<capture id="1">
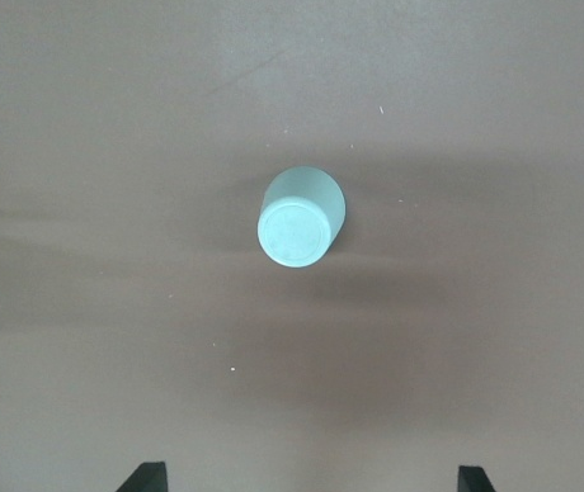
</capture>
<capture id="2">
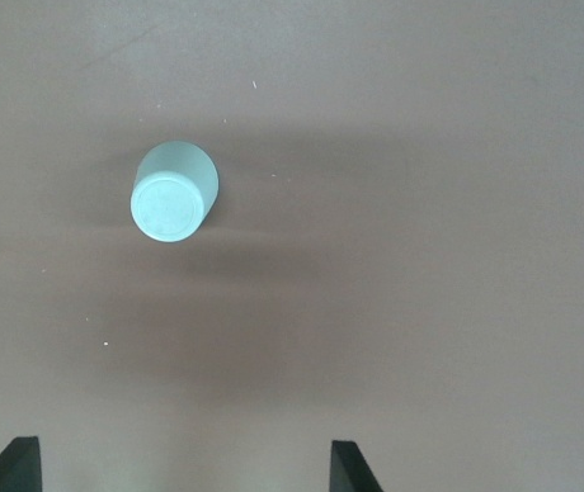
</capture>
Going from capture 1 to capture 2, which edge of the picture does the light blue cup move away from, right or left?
right

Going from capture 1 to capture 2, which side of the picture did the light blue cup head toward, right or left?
left

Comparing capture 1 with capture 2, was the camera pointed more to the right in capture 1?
no

